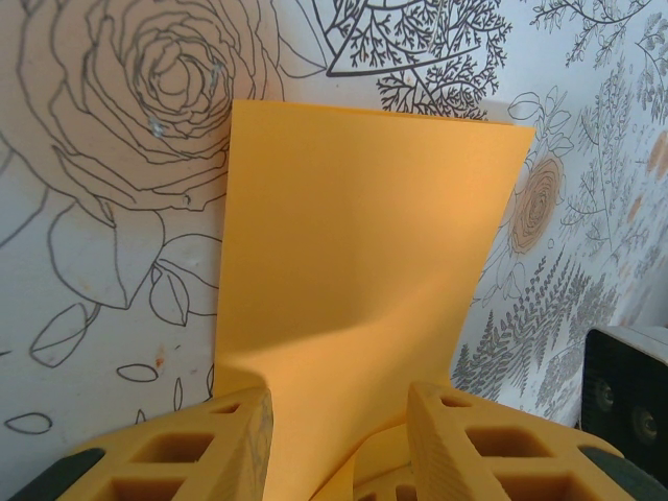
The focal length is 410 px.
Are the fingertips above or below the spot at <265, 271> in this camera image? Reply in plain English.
In the camera image, the fingertips are below the spot at <265, 271>.

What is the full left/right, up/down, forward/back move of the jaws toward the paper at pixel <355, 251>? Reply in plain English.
0.1 inches to the right, 1.2 inches up and 0.6 inches forward to reach the paper at pixel <355, 251>.

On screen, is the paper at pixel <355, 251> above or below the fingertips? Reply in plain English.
In the photo, the paper at pixel <355, 251> is above the fingertips.

